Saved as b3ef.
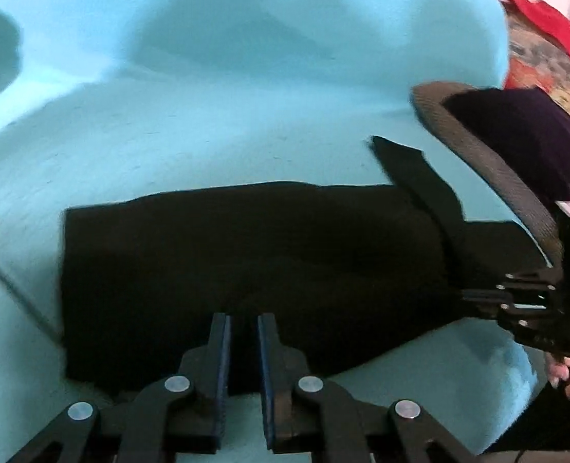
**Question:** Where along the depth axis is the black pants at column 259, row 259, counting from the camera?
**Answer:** 7.8 inches.

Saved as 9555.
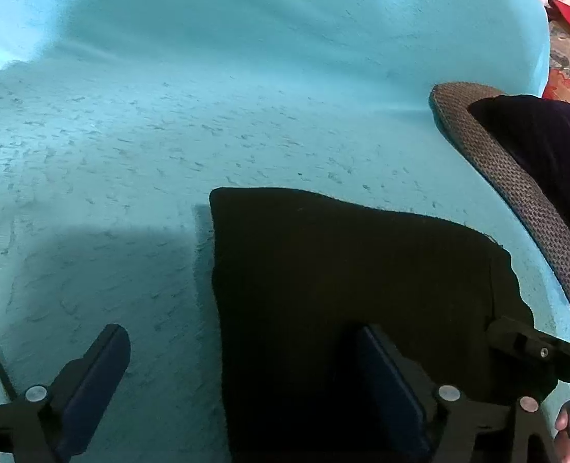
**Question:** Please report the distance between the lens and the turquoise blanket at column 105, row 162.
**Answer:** 7.4 inches.

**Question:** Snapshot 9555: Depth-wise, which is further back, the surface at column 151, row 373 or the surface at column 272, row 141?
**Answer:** The surface at column 272, row 141.

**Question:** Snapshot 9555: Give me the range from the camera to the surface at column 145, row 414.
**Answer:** 4.0 inches.

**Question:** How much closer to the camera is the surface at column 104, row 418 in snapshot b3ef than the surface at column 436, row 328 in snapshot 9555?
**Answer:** 3.0 inches.

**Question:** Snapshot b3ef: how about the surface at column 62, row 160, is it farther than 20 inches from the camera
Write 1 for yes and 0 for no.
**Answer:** 0

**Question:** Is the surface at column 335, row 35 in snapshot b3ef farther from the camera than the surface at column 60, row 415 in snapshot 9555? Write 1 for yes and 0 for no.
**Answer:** 1

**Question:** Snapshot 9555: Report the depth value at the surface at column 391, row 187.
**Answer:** 11.8 inches.

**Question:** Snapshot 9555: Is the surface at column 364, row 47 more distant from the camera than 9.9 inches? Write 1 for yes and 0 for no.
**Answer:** 1

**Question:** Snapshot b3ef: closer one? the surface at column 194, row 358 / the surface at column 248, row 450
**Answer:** The surface at column 194, row 358.

